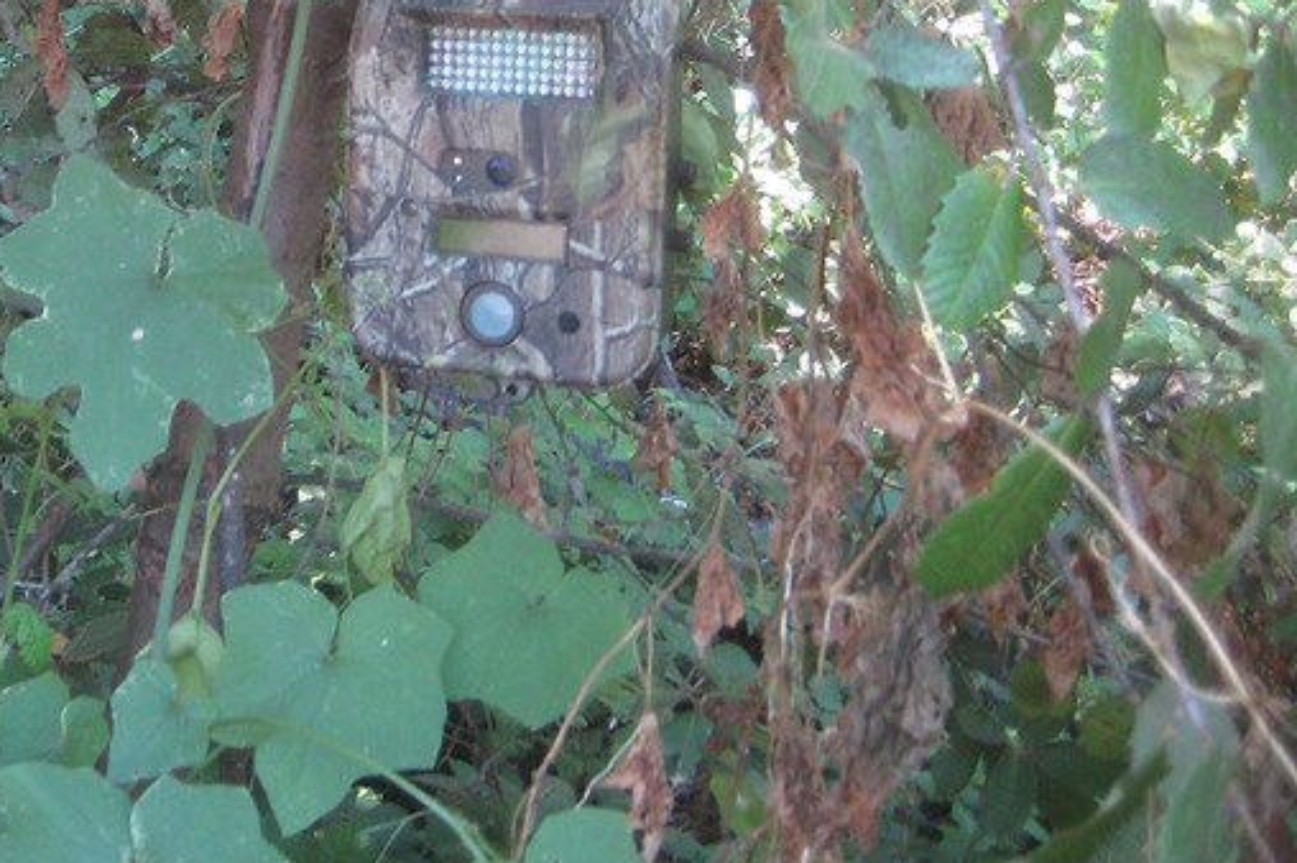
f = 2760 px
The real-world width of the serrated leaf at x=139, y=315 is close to 10.4 cm.
